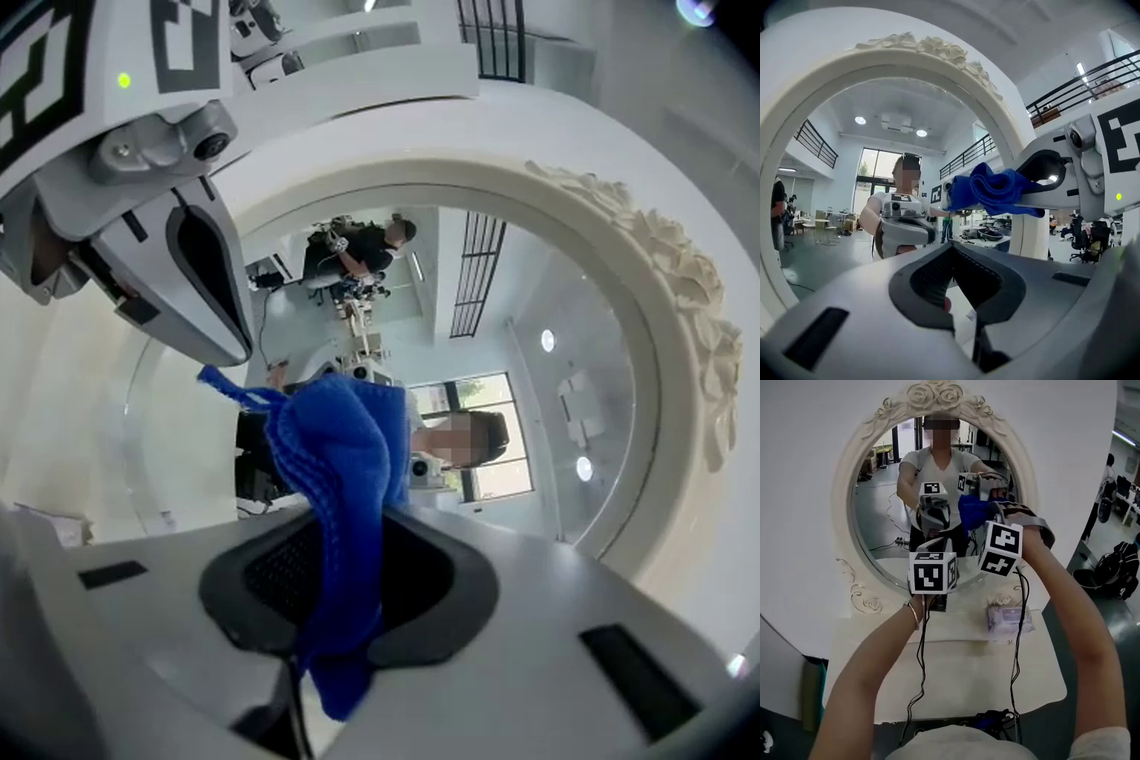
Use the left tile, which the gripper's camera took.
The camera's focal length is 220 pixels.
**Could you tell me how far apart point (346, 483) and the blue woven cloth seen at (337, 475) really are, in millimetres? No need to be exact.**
5 mm.

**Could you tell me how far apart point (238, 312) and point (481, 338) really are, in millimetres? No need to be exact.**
7117 mm.

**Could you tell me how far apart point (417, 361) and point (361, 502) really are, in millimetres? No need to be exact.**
6483 mm.

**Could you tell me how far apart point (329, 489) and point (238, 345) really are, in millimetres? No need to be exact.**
96 mm.

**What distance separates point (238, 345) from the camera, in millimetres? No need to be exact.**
115 mm.

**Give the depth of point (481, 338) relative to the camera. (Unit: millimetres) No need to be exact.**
6401 mm.

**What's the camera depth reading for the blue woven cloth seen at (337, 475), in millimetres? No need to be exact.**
82 mm.

